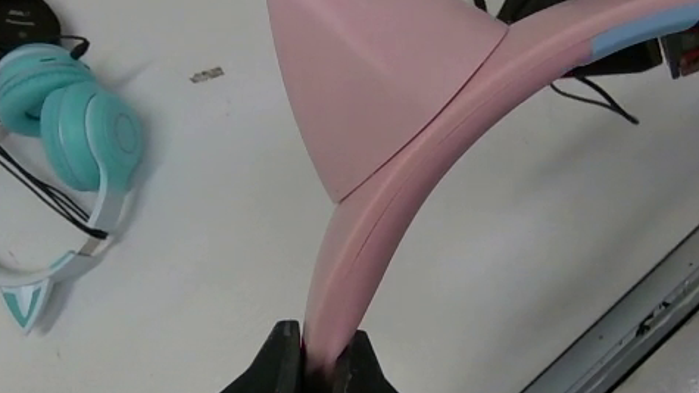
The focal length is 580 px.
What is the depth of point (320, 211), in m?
0.48
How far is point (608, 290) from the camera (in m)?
0.43
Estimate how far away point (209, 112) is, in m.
0.52
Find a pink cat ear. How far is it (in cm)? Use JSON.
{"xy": [380, 47], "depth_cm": 11.0}
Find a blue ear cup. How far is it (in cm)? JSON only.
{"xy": [36, 69], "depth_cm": 46.1}
